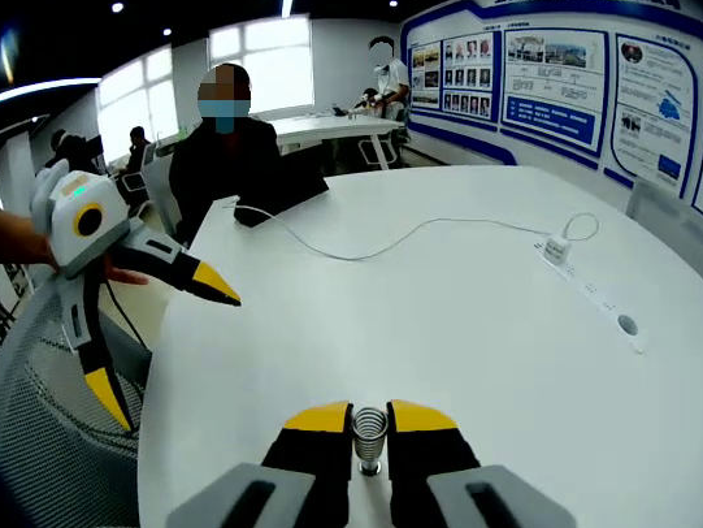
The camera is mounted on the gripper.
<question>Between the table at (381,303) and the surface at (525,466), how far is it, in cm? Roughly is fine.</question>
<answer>23 centimeters</answer>
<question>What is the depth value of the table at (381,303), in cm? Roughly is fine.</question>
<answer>31 centimeters</answer>
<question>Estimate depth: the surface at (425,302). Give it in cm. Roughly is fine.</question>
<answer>31 centimeters</answer>
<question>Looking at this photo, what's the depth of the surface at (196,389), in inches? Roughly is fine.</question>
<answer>9 inches</answer>
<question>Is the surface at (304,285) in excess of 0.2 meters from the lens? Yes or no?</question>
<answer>yes</answer>
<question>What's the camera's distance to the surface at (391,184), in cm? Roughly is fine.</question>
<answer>66 centimeters</answer>
